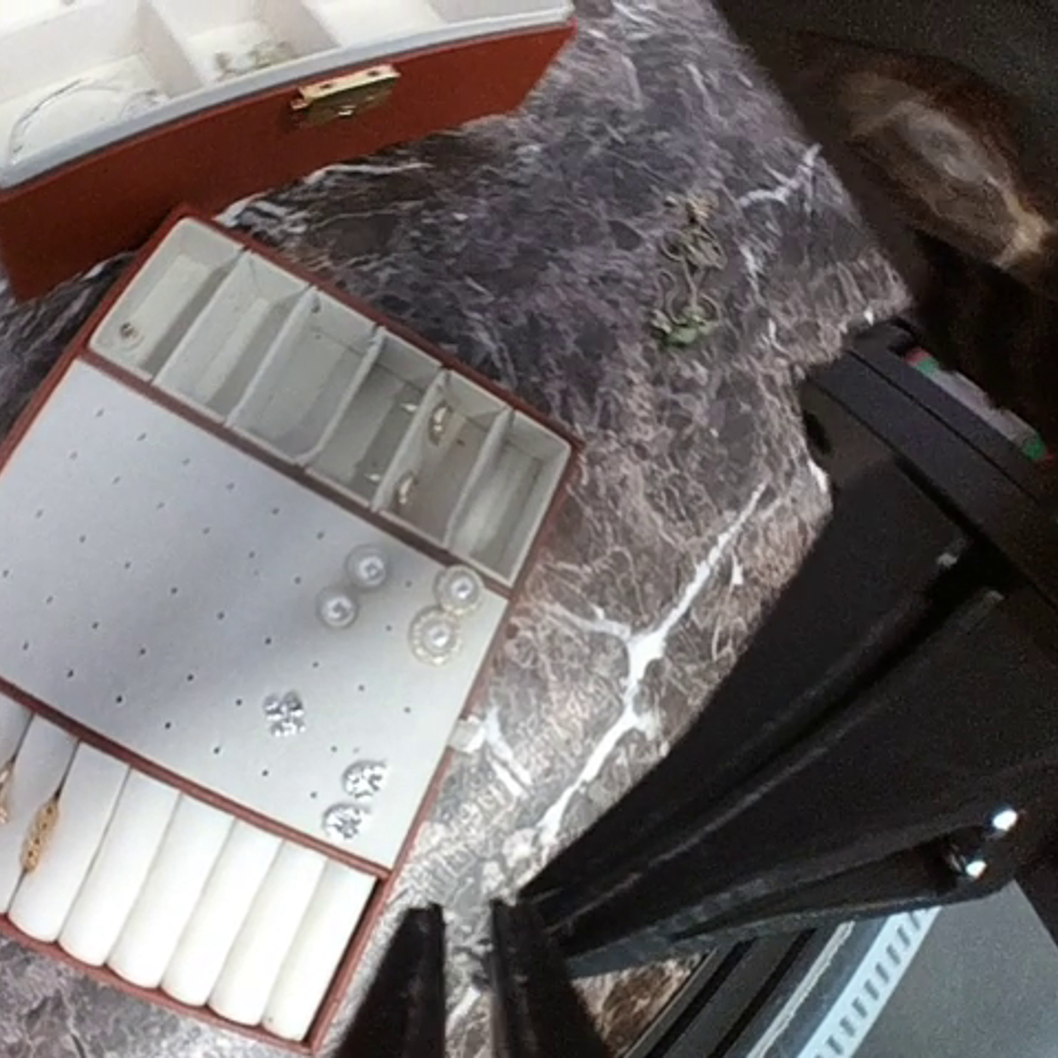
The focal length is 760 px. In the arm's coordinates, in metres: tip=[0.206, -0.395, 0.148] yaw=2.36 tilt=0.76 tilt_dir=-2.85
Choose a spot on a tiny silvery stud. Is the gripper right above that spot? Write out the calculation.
Tiny silvery stud: pixel (459, 589)
Spot straight below the gripper: (301, 821)
Gap right in the image: about 0.045 m
Gap up in the image: about 0.066 m
Image right, in the arm's axes = (cos(yaw), sin(yaw)) = (cos(2.36), sin(2.36)) = (-0.710, 0.704)
Image up, in the arm's axes = (-sin(yaw), cos(yaw)) = (-0.704, -0.710)
Move = gap right * image right + gap up * image up = 0.045 * (-0.710, 0.704) + 0.066 * (-0.704, -0.710) = (-0.078, -0.015) m
Target = tip + move = (0.206, -0.395) + (-0.078, -0.015) = (0.128, -0.410) m
Length of the move = sqrt((-0.078)^2 + (-0.015)^2) = 0.079 m
Lined up (within 0.02 m)? 0.079 >= 0.02, so no
